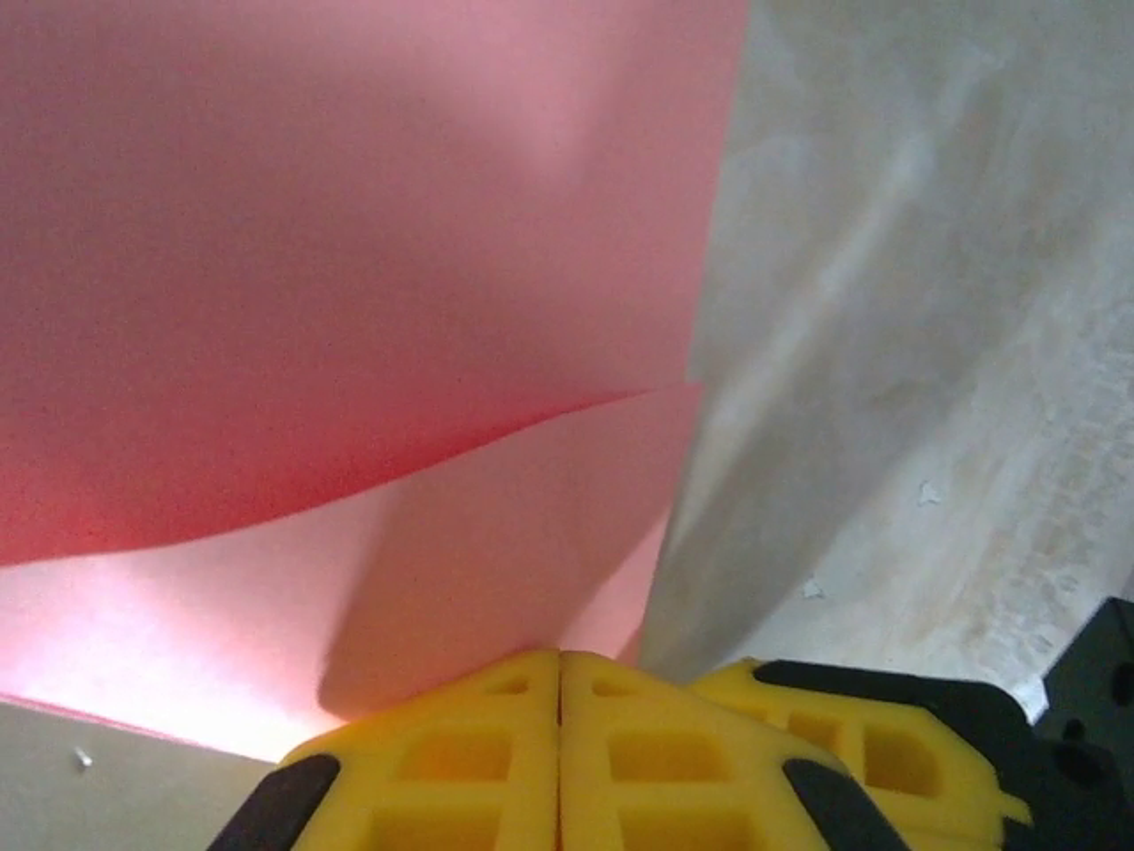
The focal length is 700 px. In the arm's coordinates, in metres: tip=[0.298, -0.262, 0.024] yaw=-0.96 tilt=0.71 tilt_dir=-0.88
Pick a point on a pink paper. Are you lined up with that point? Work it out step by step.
Pink paper: at (355, 249)
Where the gripper would land if lowered straight down: (517, 648)
Error right in the image ≈ -0.019 m
Error up in the image ≈ 0.058 m
Image right, in the arm's axes = (cos(yaw), sin(yaw)) = (cos(-0.96), sin(-0.96)) = (0.574, -0.819)
Image up, in the arm's axes = (-sin(yaw), cos(yaw)) = (0.819, 0.574)
Move = error right × image right + error up × image up = -0.019 × (0.574, -0.819) + 0.058 × (0.819, 0.574) = (0.037, 0.049) m
Goal = tip + move = (0.298, -0.262) + (0.037, 0.049) = (0.335, -0.213) m
Length of the move = √(0.037² + 0.049²) = 0.061 m
Lined up (within 0.02 m)? 0.061 ≥ 0.02, so no
